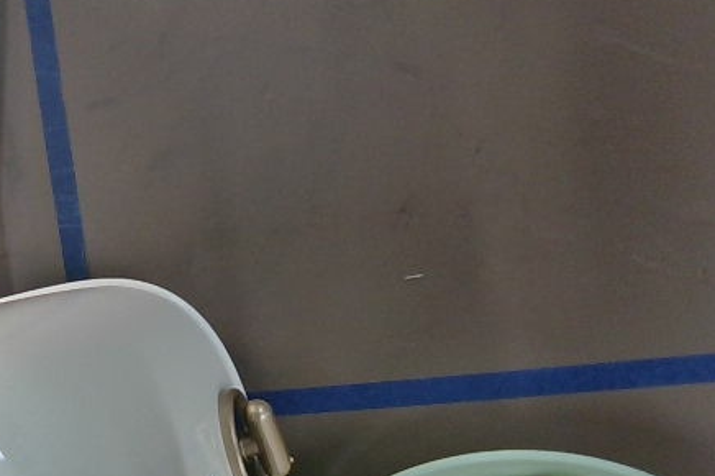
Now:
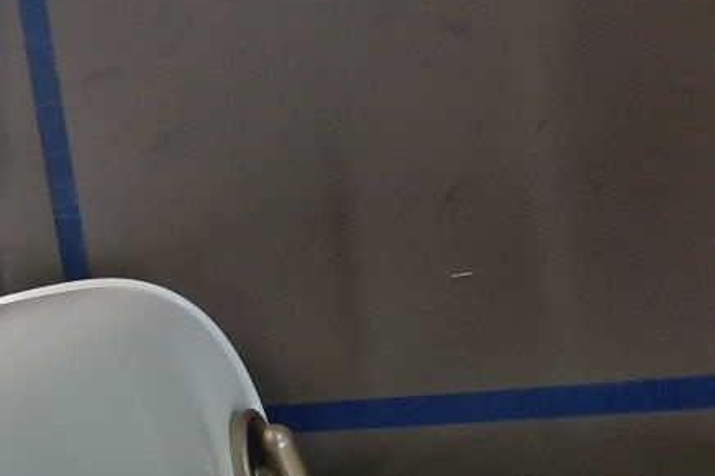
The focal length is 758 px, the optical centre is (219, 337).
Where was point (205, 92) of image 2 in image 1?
[194, 119]
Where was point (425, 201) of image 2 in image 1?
[382, 213]
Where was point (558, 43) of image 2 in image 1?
[490, 81]
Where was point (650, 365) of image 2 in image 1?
[573, 352]
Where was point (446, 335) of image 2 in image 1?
[402, 328]
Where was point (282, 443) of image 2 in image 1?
[263, 416]
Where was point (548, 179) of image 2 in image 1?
[485, 195]
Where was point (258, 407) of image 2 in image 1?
[240, 388]
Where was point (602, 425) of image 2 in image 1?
[535, 405]
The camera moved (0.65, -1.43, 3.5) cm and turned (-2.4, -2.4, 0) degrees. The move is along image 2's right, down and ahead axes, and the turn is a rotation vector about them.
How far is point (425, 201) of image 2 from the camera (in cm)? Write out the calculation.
Same point in image 1: (382, 213)
Lens distortion: small
With the camera's turn undone = (382, 213) rotated by (2.4, 2.4, 0) degrees = (417, 179)
Parallax in y = 179 - 201 = -22 px
Pixels from centre = 179 - 337 = -158 px
Depth = (focal length · move down - pixels from centre · move ahead) / parallax = (758 · (-1.43) - (-158) · 3.5) / (-22) = (-1083.94 - (-553)) / (-22) = -530.94 / (-22) = 24.1 cm
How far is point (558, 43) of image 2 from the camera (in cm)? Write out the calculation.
Same point in image 1: (490, 81)
Lens distortion: small
With the camera's turn undone = (490, 81) rotated by (2.4, 2.4, 0) degrees = (531, 41)
Parallax in x = 531 - 558 = -27 px
Pixels from centre = 531 - 219 = 312 px
Depth = (focal length · move right - pixels from centre · move ahead) / parallax = (758 · 0.65 - 312 · 3.5) / (-27) = (492.7 - 1092) / (-27) = -599.3 / (-27) = 22.2 cm
